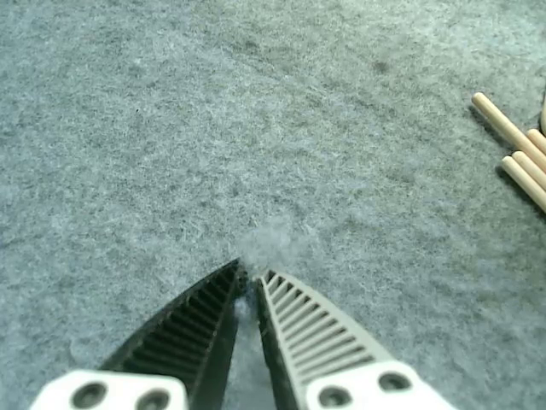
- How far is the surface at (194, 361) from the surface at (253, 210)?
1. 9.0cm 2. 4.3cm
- 1.
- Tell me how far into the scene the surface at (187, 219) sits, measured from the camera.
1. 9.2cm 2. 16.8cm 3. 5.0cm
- 2.
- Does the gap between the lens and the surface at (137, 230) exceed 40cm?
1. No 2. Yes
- 1.
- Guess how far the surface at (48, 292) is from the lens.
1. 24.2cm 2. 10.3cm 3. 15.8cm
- 3.
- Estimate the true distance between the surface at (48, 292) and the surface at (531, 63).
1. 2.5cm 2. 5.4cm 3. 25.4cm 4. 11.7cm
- 3.
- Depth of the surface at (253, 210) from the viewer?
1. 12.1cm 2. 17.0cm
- 2.
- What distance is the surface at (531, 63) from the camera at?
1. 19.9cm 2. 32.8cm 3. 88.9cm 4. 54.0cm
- 1.
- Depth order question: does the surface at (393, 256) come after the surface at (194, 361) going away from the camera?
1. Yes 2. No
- 1.
